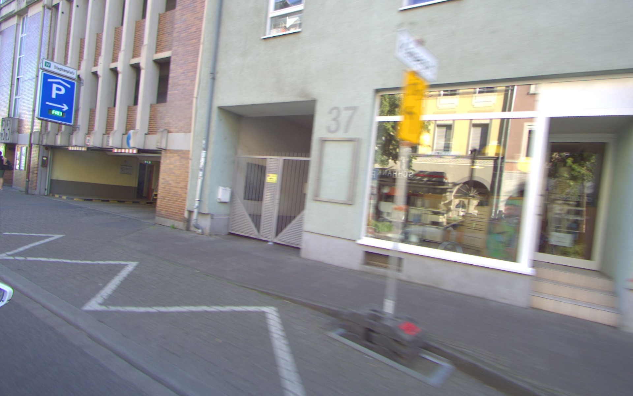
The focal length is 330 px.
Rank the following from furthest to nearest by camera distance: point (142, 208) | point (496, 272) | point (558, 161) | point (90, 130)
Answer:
point (142, 208) > point (90, 130) > point (558, 161) > point (496, 272)

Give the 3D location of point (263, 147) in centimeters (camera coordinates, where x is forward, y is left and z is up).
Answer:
(998, 167, 174)

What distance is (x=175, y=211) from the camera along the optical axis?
9.21m

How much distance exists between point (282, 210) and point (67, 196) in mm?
11071

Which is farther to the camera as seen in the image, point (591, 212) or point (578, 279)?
point (591, 212)

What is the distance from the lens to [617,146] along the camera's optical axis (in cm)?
546

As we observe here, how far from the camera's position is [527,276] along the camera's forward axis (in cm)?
477

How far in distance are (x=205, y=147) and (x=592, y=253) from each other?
8604mm

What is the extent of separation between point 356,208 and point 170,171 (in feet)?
19.8

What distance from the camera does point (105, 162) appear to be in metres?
16.8

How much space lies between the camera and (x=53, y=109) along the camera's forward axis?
11411 millimetres

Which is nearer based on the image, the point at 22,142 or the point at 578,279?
the point at 578,279

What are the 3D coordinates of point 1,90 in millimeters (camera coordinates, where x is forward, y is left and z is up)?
(16998, 16527, 5833)

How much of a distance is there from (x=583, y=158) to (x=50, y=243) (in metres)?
12.6

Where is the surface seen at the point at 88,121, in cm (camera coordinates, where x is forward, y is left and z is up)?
(1233, 871, 309)

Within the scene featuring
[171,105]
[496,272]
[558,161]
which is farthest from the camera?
[558,161]

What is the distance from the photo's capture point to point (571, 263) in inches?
227

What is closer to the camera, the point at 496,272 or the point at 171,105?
the point at 496,272

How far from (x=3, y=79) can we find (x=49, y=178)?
22.9 ft

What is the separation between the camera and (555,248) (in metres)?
7.35

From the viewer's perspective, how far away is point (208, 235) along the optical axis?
27.6 ft

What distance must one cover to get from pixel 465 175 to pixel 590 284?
8019mm

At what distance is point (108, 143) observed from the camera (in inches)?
447
